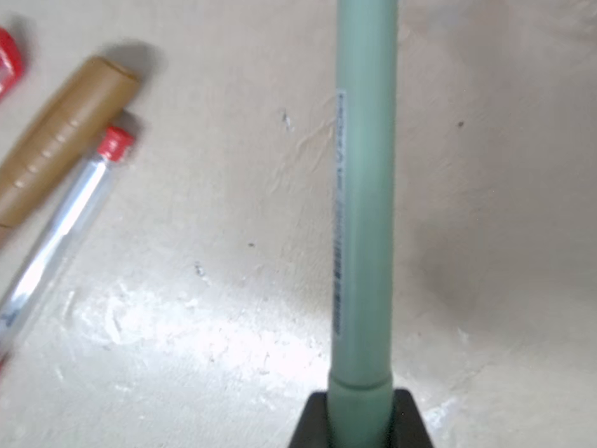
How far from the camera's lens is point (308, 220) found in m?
0.138

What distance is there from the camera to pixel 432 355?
0.141m

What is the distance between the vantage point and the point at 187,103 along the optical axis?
13.6 cm

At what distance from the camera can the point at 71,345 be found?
0.158 metres

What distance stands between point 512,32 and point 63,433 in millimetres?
191

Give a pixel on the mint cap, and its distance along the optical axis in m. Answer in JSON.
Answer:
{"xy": [361, 436], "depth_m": 0.080}

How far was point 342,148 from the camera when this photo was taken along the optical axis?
2.94 inches

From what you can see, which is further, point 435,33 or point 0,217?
point 0,217

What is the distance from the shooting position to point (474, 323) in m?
0.136

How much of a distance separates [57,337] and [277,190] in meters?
0.087

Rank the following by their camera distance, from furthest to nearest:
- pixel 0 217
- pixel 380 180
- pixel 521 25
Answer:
pixel 0 217, pixel 521 25, pixel 380 180

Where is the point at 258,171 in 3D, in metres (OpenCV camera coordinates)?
(-0.012, -0.016, 0.137)

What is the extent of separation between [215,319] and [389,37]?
0.107 m

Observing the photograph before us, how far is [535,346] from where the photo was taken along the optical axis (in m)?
0.135

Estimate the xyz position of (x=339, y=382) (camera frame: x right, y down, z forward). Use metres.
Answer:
(0.008, 0.027, 0.081)

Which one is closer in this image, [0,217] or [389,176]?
[389,176]

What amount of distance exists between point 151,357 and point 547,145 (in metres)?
0.143

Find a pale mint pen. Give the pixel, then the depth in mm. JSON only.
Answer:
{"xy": [364, 133], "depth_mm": 72}

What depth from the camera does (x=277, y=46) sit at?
0.129 metres
